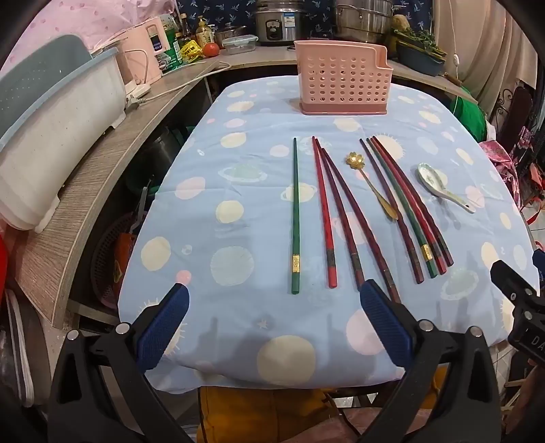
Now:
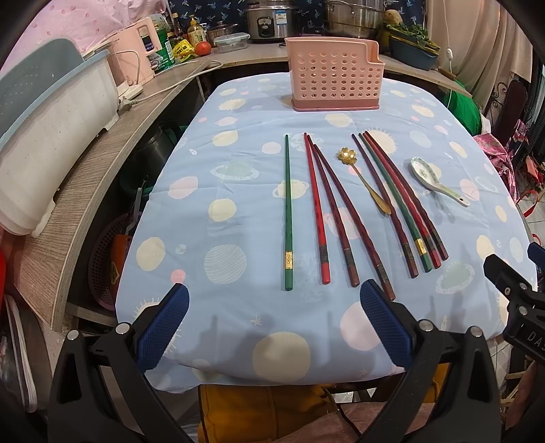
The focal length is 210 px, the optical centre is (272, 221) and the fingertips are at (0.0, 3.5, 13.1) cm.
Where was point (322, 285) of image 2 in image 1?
[328, 289]
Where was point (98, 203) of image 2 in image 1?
[104, 201]
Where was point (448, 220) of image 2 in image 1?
[453, 227]
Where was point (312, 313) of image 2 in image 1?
[318, 317]
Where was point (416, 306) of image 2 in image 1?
[421, 312]
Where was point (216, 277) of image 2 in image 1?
[223, 279]
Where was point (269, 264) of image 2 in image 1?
[276, 267]
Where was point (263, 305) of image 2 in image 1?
[268, 307]
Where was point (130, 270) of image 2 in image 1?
[134, 269]
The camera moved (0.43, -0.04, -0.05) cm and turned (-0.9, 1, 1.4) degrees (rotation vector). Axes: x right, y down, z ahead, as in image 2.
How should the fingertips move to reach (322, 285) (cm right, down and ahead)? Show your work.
Same point in image 1: (328, 289)
Lens distortion: small
Without the rotation = (328, 289) rotated by (0.9, -1, -1.4) degrees = (325, 284)
Disparity in x = 325 - 322 = 3 px, too small to triangulate
Depth by eye ≈ 19.2 cm
Right of the camera ≈ 4.8 cm
Down from the camera ≈ 6.2 cm
From the fingertips = (right, down, depth) - fingertips = (4.8, 6.2, 19.2) - (0.0, 3.5, 13.1) = (4.8, 2.7, 6.1) cm
Between the fingers? no
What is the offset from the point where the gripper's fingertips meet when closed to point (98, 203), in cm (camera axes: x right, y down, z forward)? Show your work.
Same point in image 1: (104, 201)
Lens distortion: too large to triangulate
Depth by eye ≈ 21.8 cm
Right of the camera ≈ -24.4 cm
Down from the camera ≈ -2.5 cm
From the fingertips = (right, down, depth) - fingertips = (-24.4, -2.5, 21.8) - (0.0, 3.5, 13.1) = (-24.4, -6.0, 8.7) cm
Between the fingers? no
